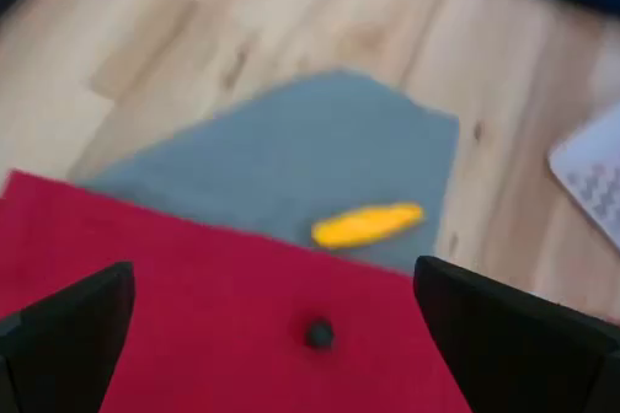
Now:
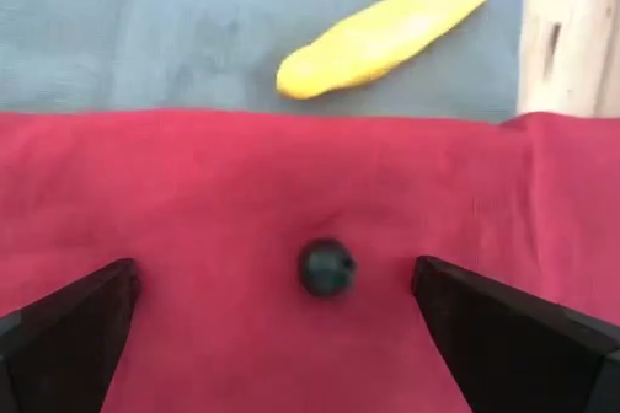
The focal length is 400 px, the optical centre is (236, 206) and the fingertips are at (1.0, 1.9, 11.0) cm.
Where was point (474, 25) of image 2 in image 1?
[415, 229]
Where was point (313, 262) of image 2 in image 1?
[315, 329]
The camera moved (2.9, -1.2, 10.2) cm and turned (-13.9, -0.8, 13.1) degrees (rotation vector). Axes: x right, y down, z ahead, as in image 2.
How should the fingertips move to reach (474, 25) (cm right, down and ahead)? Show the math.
Same point in image 1: (415, 229)
Lens distortion: small
Without the rotation = (415, 229) rotated by (13.9, 0.8, -13.1) degrees = (416, 88)
Shift in y = 88 - 25 = 63 px
Pixels from centre = 88 - 206 = -118 px
Depth = (focal length · move down - pixels from centre · move ahead) / shift = (400 · (-1.2) - (-118) · 10.2) / 63 = (-480 - (-1203.6)) / 63 = 723.6 / 63 = 11.5 cm
Right of the camera ≈ 7.0 cm
Down from the camera ≈ -5.3 cm
Offset = (right, down, depth) - fingertips = (7.0, -5.3, 11.5) - (1.0, 1.9, 11.0) = (6.0, -7.2, 0.5) cm
Between the fingers? no
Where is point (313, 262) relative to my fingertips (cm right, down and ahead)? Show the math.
Same point in image 1: (315, 329)
Lens distortion: small
Without the rotation = (315, 329) rotated by (13.9, 0.8, -13.1) degrees = (332, 209)
Shift in y = 209 - 262 = -53 px
Pixels from centre = 209 - 206 = 3 px
Depth = (focal length · move down - pixels from centre · move ahead) / shift = (400 · (-1.2) - 3 · 10.2) / (-53) = (-480 - 30.6) / (-53) = -510.6 / (-53) = 9.6 cm
Right of the camera = (x - centre x) · depth / focal length = (313 - 236) · 9.6 / 400 = 1.8 cm
Down from the camera = (y - centre y) · depth / focal length = (262 - 206) · 9.6 / 400 = 1.3 cm
Offset = (right, down, depth) - fingertips = (1.8, 1.3, 9.6) - (1.0, 1.9, 11.0) = (0.8, -0.6, -1.4) cm
Between the fingers? yes
